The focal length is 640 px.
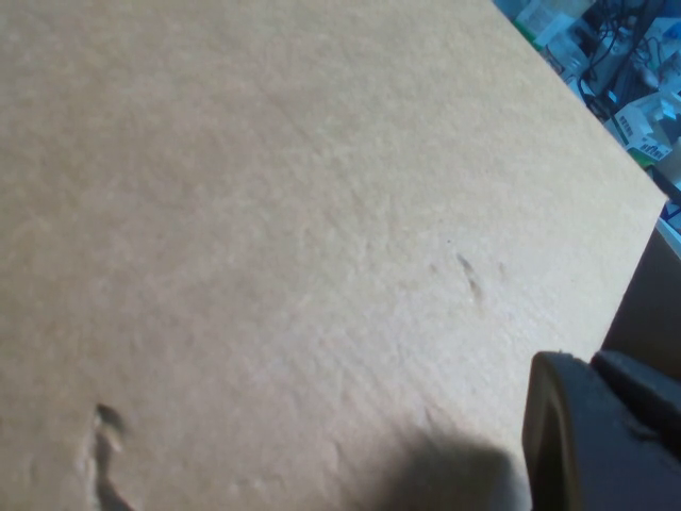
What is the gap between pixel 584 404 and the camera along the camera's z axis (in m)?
0.10

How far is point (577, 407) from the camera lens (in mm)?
94

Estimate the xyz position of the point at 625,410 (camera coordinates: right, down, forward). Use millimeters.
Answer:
(42, 21, 94)

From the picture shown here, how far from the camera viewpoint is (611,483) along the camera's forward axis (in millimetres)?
76

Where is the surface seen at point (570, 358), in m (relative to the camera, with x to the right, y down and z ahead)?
(0.041, 0.016, 0.113)

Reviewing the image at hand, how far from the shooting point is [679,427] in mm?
89

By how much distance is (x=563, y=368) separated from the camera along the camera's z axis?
0.353 feet

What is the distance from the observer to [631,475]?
0.256 feet

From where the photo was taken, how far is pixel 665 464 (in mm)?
81

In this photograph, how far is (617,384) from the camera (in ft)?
0.34

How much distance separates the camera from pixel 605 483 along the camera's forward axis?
3.00 inches
